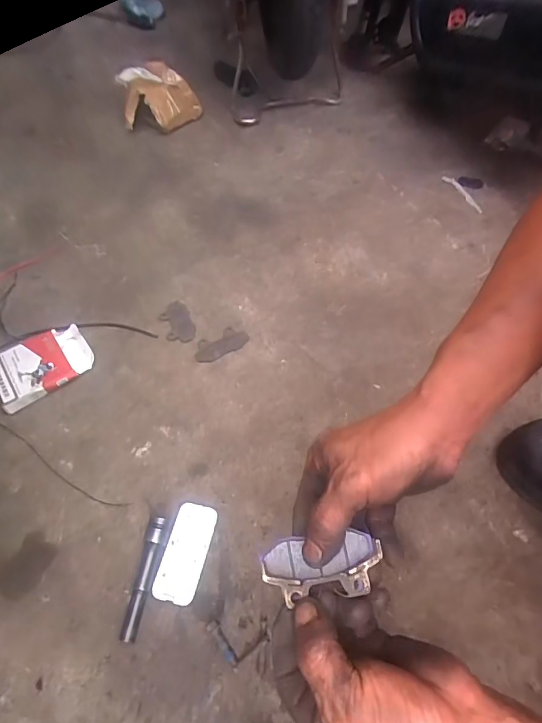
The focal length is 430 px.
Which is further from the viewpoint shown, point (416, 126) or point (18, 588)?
point (416, 126)

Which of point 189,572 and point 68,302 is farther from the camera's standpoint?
point 68,302

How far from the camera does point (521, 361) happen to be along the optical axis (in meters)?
0.272

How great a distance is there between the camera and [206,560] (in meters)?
0.436

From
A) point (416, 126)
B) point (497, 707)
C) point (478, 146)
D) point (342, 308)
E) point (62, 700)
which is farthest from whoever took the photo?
point (416, 126)

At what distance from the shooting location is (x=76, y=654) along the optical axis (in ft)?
1.294

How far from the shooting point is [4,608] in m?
0.420

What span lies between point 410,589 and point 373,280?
40.9 cm

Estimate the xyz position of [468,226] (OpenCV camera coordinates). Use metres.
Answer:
(0.307, -0.210, 0.672)

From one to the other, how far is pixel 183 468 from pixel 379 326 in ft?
1.050

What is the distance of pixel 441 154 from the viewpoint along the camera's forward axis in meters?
0.790

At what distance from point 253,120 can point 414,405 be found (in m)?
0.831

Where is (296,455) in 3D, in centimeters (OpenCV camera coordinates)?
(3.0, 10.7, 49.2)

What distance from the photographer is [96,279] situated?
2.231 ft

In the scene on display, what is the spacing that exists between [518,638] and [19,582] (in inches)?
18.73

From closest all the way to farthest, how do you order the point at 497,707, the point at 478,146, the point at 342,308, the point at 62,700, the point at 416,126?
the point at 497,707
the point at 62,700
the point at 342,308
the point at 478,146
the point at 416,126

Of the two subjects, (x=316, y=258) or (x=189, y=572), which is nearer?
(x=189, y=572)

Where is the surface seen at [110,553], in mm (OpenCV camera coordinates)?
(-165, 197, 443)

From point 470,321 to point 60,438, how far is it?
0.474 m

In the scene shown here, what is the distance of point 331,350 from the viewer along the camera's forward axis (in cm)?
57.8

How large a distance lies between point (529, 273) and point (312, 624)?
25.2 centimetres

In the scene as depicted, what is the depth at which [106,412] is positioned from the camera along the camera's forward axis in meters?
0.542

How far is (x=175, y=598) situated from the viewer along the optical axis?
1.350 feet
